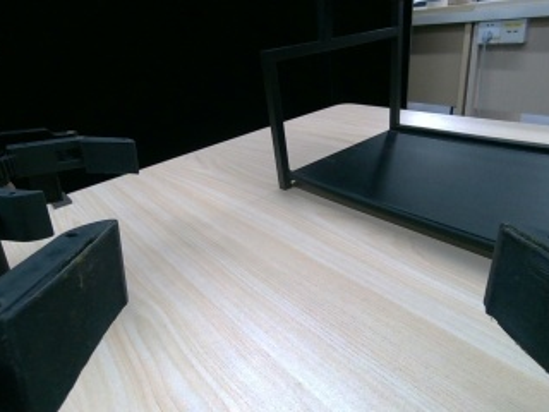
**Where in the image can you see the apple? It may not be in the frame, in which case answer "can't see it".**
can't see it

**Point to the flat black board. It may not be in the frame, in which case answer "can't see it".**
x=489, y=181

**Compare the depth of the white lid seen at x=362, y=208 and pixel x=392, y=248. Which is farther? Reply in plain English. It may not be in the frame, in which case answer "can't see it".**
can't see it

